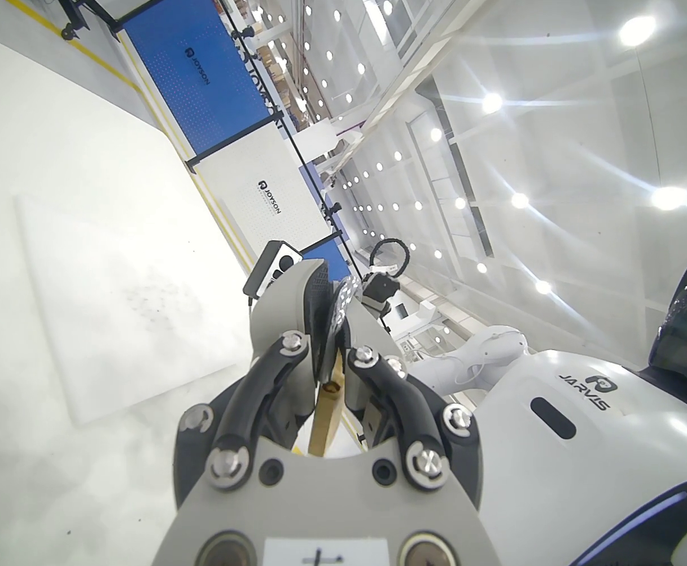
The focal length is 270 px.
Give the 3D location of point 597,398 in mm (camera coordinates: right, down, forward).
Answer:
(321, 146, 326)

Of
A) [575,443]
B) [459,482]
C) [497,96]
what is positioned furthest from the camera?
[497,96]

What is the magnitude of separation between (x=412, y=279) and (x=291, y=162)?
5.322 metres

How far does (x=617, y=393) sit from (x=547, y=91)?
420.2cm

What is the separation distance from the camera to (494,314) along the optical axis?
5.686 m

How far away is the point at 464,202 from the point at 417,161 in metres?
1.317

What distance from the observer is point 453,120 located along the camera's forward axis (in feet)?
14.427

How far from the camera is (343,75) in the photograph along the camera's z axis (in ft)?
19.093

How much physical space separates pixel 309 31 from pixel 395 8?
287.6cm

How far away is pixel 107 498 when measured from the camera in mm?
170

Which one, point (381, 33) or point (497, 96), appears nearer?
point (497, 96)

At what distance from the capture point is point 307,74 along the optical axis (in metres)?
6.415

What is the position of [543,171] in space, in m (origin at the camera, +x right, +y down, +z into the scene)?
(2.697, -1.499, 3.586)

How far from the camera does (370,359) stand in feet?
0.292

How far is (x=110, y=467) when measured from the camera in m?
0.184

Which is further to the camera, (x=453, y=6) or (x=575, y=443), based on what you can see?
(x=453, y=6)

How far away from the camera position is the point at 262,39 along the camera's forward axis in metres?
5.385

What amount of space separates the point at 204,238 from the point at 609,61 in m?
4.075

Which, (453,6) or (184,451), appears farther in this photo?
(453,6)

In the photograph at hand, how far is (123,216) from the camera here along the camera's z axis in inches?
13.06

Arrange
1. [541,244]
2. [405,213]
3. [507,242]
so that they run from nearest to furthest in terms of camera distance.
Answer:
1. [541,244]
2. [507,242]
3. [405,213]

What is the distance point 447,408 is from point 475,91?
16.579ft

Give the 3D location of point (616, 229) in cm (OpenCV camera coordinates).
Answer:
(332.5, -64.8, 316.3)
